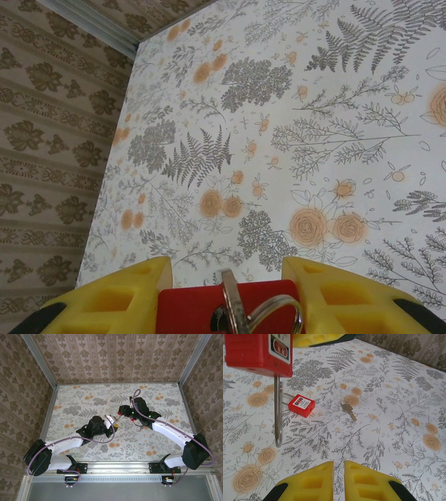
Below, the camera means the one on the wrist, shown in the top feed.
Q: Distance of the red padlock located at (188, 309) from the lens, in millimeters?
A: The depth is 75 millimeters.
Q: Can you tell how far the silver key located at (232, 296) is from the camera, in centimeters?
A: 7 centimeters, roughly.
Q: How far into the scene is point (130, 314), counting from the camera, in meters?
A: Maybe 0.06 meters.
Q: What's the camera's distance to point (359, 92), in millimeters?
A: 288 millimeters.
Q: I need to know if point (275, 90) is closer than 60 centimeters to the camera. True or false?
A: True.
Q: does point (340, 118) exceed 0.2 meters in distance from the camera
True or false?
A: True.
